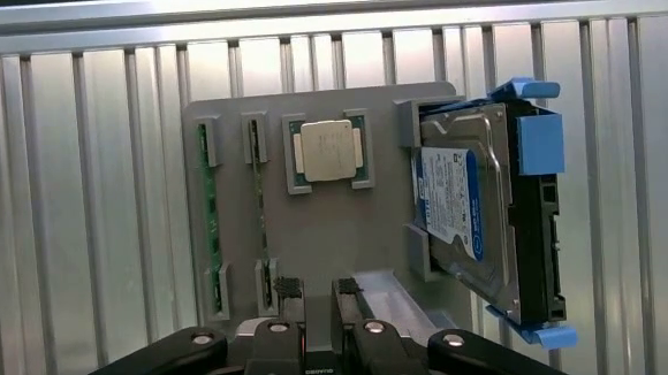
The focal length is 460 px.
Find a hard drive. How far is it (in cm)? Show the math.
Position in the image: (485, 182)
Edge pixels: (487, 104), (491, 304)
Size in the image = √((491 - 487)² + (304 - 104)²) = 200 px
Actual size ≈ 10.0 cm
Depth = focal length · actual size / size in the image = 460 · 10.0 / 200 = 23.0 cm
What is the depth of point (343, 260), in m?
0.347
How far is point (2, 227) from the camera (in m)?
0.344
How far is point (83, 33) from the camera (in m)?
0.344
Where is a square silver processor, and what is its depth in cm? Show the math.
Position in the image: (328, 150)
Edge pixels: (325, 121), (330, 179)
Size in the image = √((330 - 325)² + (179 - 121)²) = 58 px
Actual size ≈ 4.3 cm
Depth = focal length · actual size / size in the image = 460 · 4.3 / 58 = 34.1 cm
